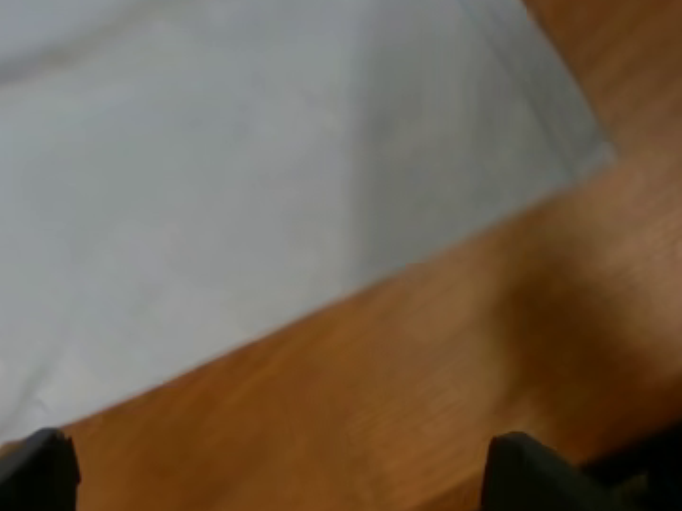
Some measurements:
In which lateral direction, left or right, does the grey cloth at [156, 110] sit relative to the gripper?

left

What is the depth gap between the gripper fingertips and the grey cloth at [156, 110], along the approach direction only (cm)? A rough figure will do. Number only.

17

